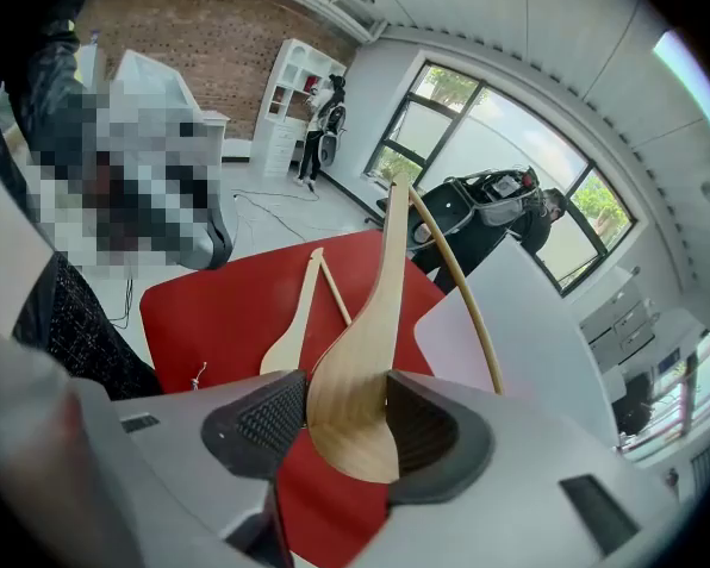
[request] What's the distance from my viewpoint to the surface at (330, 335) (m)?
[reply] 0.28 meters
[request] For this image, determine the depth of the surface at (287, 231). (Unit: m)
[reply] 1.73 meters
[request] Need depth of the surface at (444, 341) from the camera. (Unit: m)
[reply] 0.29 meters
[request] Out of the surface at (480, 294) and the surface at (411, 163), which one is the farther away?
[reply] The surface at (411, 163)
